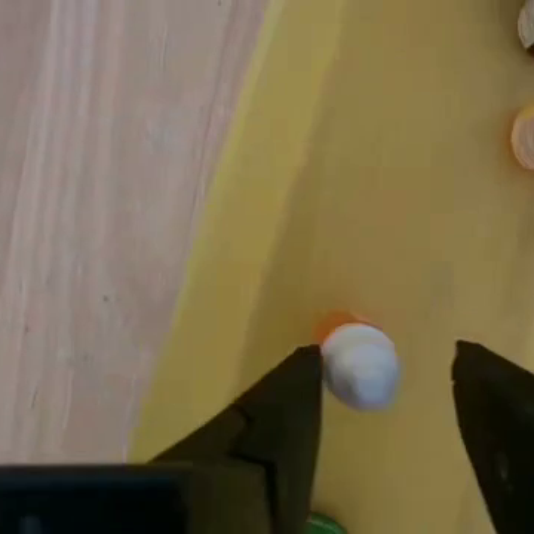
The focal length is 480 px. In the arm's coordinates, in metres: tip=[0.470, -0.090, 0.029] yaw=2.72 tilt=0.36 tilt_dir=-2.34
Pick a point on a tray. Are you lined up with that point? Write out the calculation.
Tray: pixel (484, 193)
Where the gripper would land: (383, 355)
Gap right in the picture ≈ 0.037 m
Gap up in the picture ≈ 0.043 m
Picture right, in the arm's axes = (cos(yaw), sin(yaw)) = (cos(2.72), sin(2.72)) = (-0.912, 0.409)
Picture up, in the arm's axes = (-sin(yaw), cos(yaw)) = (-0.409, -0.912)
Move = gap right × picture right + gap up × picture up = 0.037 × (-0.912, 0.409) + 0.043 × (-0.409, -0.912) = (-0.051, -0.024) m
New position = tip + move = (0.470, -0.090) + (-0.051, -0.024) = (0.419, -0.114) m
Length of the move = √((-0.051)² + (-0.024)²) = 0.056 m
Lined up (within 0.02 m)? 0.056 ≥ 0.02, so no
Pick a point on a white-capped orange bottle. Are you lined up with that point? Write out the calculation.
White-capped orange bottle: pixel (358, 364)
Where the gripper would land: (383, 355)
Gap right in the picture ≈ -0.007 m
Gap up in the picture ≈ 0.000 m
Picture right, in the arm's axes = (cos(yaw), sin(yaw)) = (cos(2.72), sin(2.72)) = (-0.912, 0.409)
Picture up, in the arm's axes = (-sin(yaw), cos(yaw)) = (-0.409, -0.912)
Move = gap right × picture right + gap up × picture up = -0.007 × (-0.912, 0.409) + 0.000 × (-0.409, -0.912) = (0.006, -0.003) m
New position = tip + move = (0.470, -0.090) + (0.006, -0.003) = (0.476, -0.093) m
Length of the move = √(0.006² + (-0.003)²) = 0.007 m
Lined up (within 0.02 m)? 0.007 < 0.02, so yes
